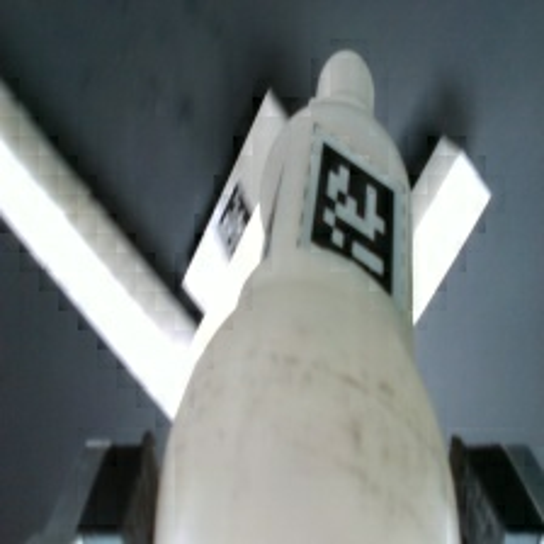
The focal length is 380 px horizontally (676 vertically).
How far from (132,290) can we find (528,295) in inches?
9.39

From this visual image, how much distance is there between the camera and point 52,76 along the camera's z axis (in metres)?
0.229

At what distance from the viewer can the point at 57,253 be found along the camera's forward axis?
21.8 centimetres

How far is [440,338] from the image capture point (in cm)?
24.6

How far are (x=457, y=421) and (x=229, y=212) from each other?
6.68 inches

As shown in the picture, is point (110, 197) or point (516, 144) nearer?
point (516, 144)

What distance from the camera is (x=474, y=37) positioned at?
0.683 ft

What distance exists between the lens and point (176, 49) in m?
0.221

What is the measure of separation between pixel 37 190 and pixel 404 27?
20.7cm

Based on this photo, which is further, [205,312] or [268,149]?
[205,312]

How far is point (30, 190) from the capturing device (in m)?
0.212

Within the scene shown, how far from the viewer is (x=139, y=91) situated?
227mm

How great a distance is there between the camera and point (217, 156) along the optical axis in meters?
0.232

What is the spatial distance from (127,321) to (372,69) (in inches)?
6.39

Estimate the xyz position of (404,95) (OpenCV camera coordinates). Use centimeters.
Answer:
(7.2, -5.5, 21.7)

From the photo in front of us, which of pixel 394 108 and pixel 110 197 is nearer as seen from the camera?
pixel 394 108

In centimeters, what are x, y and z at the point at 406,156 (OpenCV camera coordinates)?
(7.6, -3.6, 22.3)

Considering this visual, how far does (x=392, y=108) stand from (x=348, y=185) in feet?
0.471

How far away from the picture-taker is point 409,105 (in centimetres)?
21.8

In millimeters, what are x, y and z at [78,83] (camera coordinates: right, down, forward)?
(-117, -61, 229)

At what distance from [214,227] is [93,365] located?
4.29 inches
